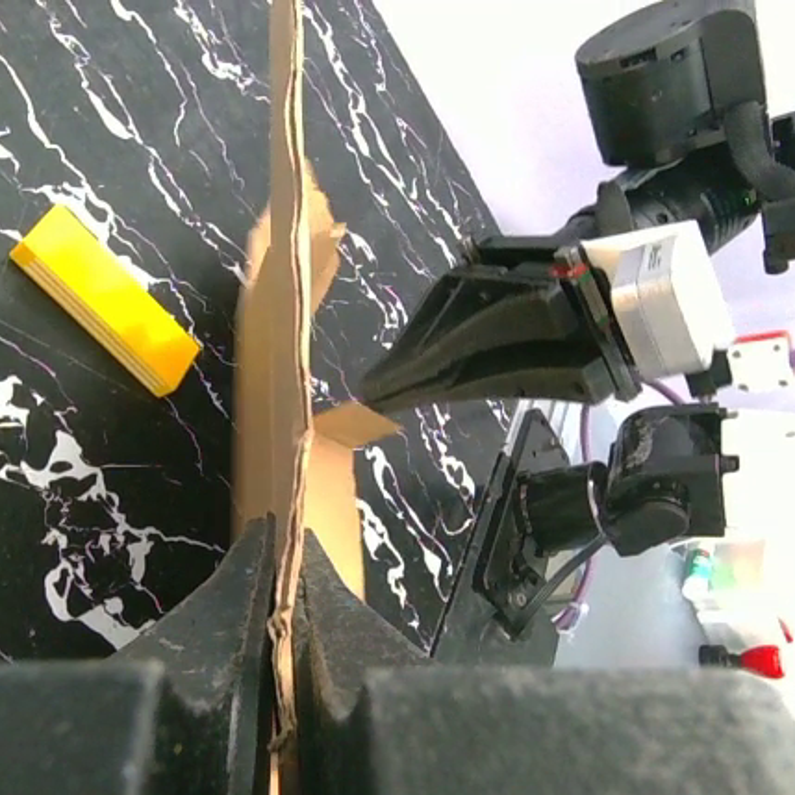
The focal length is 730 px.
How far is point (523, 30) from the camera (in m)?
0.60
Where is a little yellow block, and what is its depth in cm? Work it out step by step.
Position in the image: (58, 254)
Opposite edges: (33, 227), (183, 376)
Span in pixels = sqrt((183 - 33)**2 + (376 - 227)**2) = 211 px
Physical span ~ 8.7 cm
Depth = focal length * physical span / span in pixels = 730 * 8.7 / 211 = 30.1 cm
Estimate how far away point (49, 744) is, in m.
0.03
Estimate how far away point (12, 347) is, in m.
0.28
